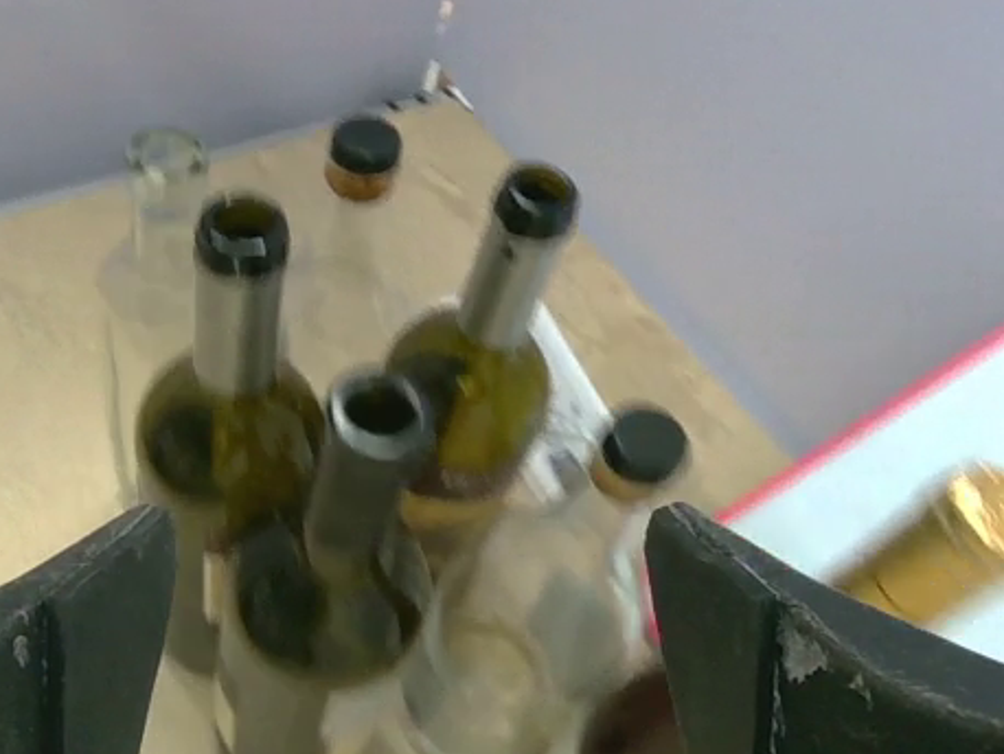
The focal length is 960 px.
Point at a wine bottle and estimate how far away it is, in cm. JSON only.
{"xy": [323, 619], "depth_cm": 31.5}
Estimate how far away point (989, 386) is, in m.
0.46
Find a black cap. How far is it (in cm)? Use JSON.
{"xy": [244, 222], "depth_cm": 29.1}
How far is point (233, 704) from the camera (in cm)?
36.6
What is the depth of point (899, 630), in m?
0.10
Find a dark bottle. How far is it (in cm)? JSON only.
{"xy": [463, 349], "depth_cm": 37.3}
